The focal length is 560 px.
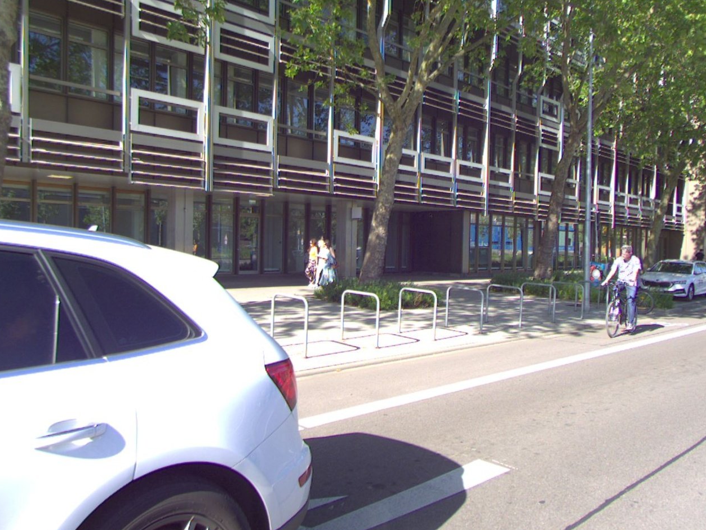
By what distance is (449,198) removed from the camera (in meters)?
26.5

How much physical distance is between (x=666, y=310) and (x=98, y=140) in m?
16.7

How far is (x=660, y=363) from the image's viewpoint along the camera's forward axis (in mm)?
8183

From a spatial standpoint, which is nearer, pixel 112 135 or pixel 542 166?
pixel 112 135

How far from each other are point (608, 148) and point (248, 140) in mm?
27071

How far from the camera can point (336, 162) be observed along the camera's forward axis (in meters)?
20.1

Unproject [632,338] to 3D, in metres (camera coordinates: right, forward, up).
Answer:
(5.21, 10.81, -1.32)

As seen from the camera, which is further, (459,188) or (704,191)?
(704,191)

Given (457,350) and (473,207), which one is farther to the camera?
(473,207)

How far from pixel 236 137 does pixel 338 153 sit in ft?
15.1

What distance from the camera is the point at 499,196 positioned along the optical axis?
90.0ft

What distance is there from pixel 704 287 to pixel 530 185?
38.2 feet

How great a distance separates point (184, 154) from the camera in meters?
15.9

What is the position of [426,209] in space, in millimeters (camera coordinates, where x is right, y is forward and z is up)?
(3796, 29164, 2765)

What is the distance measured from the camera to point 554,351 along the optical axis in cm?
914

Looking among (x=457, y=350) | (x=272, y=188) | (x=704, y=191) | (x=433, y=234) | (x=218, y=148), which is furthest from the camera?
(x=704, y=191)

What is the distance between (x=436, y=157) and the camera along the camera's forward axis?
25910 millimetres

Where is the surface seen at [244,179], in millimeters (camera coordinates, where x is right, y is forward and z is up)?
(-3430, 17469, 2609)

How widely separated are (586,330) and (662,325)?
2.17 metres

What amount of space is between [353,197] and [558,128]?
15.1 meters

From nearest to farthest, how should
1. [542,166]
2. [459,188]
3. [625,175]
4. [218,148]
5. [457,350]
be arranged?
1. [457,350]
2. [218,148]
3. [459,188]
4. [542,166]
5. [625,175]

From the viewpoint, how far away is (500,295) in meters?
18.9

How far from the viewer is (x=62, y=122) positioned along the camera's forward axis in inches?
534
